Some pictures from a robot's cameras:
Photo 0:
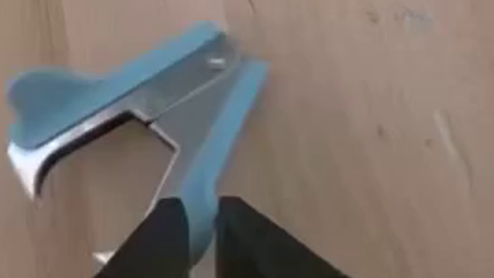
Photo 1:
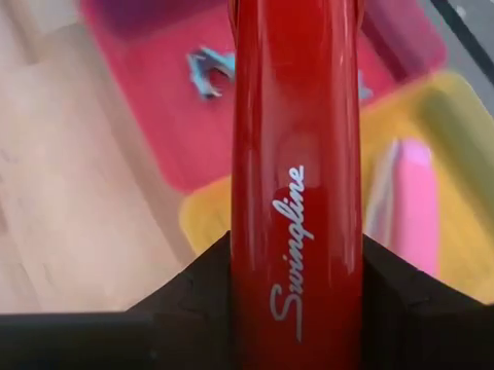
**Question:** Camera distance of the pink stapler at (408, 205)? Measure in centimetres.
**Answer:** 24.3 centimetres

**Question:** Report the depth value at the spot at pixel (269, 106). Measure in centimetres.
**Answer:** 7.6 centimetres

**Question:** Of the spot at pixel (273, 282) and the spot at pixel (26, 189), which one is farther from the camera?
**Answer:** the spot at pixel (26, 189)

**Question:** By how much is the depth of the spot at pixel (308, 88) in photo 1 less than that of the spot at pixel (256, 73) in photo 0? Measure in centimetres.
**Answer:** 6.2 centimetres

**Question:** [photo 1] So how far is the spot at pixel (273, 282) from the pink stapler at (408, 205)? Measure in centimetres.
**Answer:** 20.9 centimetres

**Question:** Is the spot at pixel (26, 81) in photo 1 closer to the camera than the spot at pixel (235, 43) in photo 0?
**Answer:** no

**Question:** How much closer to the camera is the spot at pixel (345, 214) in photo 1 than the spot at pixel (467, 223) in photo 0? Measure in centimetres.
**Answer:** 6.3 centimetres

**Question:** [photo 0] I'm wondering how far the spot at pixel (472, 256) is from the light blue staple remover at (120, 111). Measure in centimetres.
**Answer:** 8.1 centimetres

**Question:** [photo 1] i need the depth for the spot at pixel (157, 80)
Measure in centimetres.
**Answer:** 32.1 centimetres

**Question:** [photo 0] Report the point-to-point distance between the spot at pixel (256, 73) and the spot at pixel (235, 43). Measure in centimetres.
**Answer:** 0.9 centimetres

